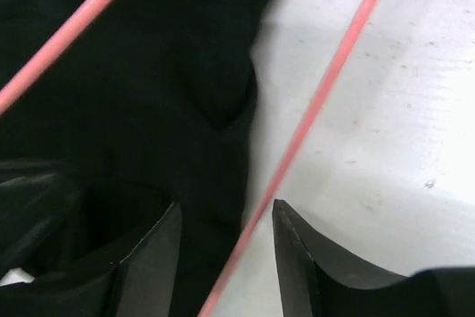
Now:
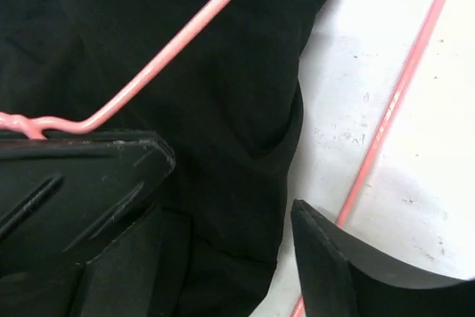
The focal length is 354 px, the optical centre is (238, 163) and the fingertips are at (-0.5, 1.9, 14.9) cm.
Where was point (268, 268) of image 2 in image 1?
[234, 231]
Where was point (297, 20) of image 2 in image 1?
[248, 9]
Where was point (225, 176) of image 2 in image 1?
[192, 146]
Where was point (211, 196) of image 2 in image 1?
[181, 167]
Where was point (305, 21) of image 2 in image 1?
[255, 11]
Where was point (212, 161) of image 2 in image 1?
[180, 134]
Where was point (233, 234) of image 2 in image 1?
[202, 199]
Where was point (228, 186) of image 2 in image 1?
[195, 155]
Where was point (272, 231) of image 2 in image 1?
[236, 195]
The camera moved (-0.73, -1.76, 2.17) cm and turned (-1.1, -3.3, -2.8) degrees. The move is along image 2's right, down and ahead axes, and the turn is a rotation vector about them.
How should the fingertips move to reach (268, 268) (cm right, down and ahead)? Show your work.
In image 1: (234, 231)
Lens distortion: small
Without the rotation = (234, 231) rotated by (1.1, 3.3, 2.8) degrees = (251, 224)
Shift in y = 224 − 268 = -44 px
Pixels from centre = 224 − 163 = 61 px
Depth = (focal length × move down − pixels from centre × move ahead) / shift = (354 × (-1.76) − 61 × 2.17) / (-44) = (-623.04 − 132.37) / (-44) = -755.41 / (-44) = 17.2 cm
Right of the camera = (x − centre x) × depth / focal length = (268 − 238) × 17.2 / 354 = 1.5 cm
Down from the camera = (y − centre y) × depth / focal length = (268 − 163) × 17.2 / 354 = 5.1 cm
From the fingertips = (right, down, depth) − fingertips = (1.5, 5.1, 17.2) − (-0.5, 1.9, 14.9) = (2.0, 3.2, 2.3) cm
Between the fingers? no
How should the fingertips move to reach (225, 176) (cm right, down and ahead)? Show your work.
In image 1: (192, 146)
Lens distortion: small
Without the rotation = (192, 146) rotated by (1.1, 3.3, 2.8) degrees = (214, 138)
Shift in y = 138 − 176 = -38 px
Pixels from centre = 138 − 163 = -25 px
Depth = (focal length × move down − pixels from centre × move ahead) / shift = (354 × (-1.76) − (-25) × 2.17) / (-38) = (-623.04 − (-54.25)) / (-38) = -568.79 / (-38) = 15.0 cm
Right of the camera = (x − centre x) × depth / focal length = (225 − 238) × 15.0 / 354 = -0.6 cm
Down from the camera = (y − centre y) × depth / focal length = (176 − 163) × 15.0 / 354 = 0.6 cm
From the fingertips = (right, down, depth) − fingertips = (-0.6, 0.6, 15.0) − (-0.5, 1.9, 14.9) = (-0.1, -1.3, 0.1) cm
Between the fingers? maybe
